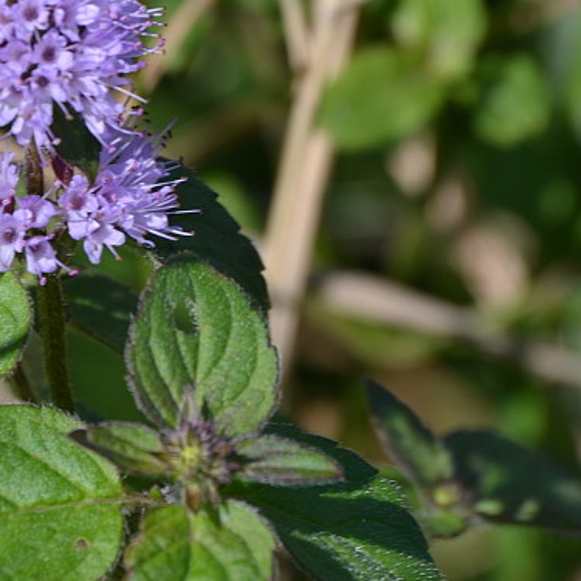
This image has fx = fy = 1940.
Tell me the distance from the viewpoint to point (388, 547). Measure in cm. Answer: Roughly 16.1 cm from the viewpoint.
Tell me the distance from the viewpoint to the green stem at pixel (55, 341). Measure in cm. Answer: Roughly 16.5 cm from the viewpoint.
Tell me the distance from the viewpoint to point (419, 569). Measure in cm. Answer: Roughly 15.9 cm from the viewpoint.
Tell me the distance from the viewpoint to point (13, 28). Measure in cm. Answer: Roughly 15.3 cm from the viewpoint.
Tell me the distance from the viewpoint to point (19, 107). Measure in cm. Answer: Roughly 15.3 cm from the viewpoint.
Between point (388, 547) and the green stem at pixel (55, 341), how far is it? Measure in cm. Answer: That's roughly 3.3 cm.
